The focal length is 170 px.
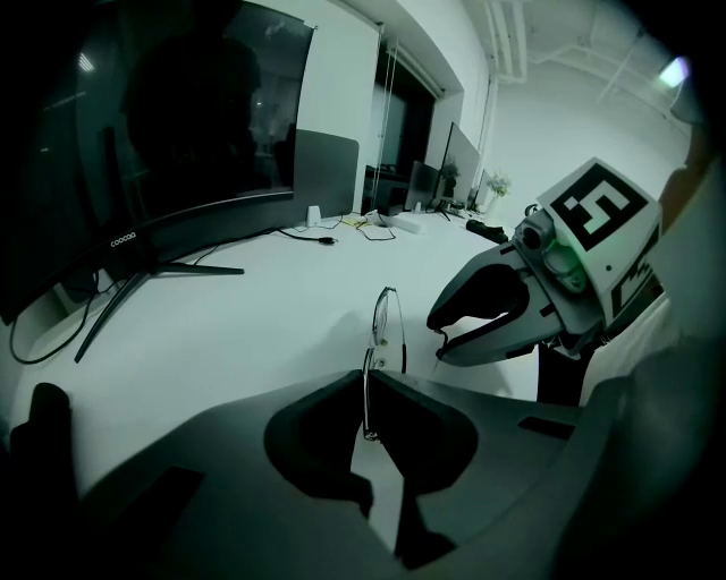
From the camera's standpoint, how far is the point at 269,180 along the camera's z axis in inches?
10.57

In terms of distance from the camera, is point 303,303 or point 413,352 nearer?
point 413,352

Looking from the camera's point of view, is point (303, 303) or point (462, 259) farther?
point (462, 259)

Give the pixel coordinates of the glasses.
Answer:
[380, 323]

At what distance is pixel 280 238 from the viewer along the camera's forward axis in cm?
39.7

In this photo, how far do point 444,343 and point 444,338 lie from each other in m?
0.01

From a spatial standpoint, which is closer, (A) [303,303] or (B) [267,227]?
(A) [303,303]

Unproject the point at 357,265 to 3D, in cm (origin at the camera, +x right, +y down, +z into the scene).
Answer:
(-1.4, -4.7, 33.4)

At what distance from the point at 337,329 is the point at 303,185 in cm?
40.4

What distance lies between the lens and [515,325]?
0.10m

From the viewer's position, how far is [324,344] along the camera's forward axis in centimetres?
18.8

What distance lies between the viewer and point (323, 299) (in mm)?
246

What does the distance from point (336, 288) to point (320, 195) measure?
34.7cm

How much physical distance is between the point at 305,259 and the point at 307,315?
0.15 m

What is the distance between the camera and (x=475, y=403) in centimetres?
5.4

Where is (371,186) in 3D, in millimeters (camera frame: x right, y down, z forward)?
(44, -685, 1031)

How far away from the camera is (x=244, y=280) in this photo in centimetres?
25.4

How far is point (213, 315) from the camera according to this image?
189 millimetres
